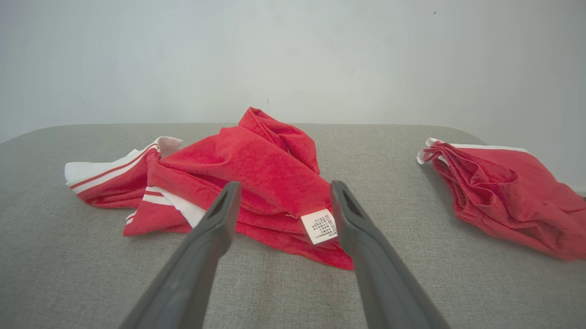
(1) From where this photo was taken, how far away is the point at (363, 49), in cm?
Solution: 49.8
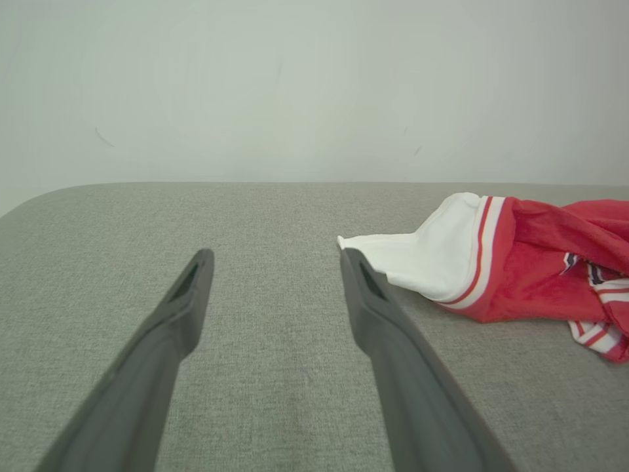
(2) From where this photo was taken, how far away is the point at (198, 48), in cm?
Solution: 45.8
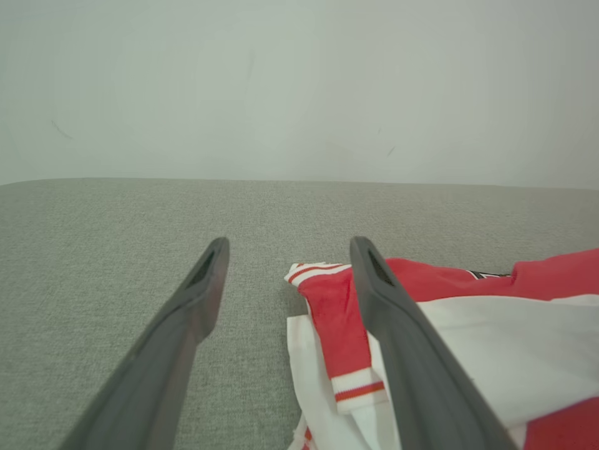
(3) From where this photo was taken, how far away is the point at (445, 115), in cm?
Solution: 53.4
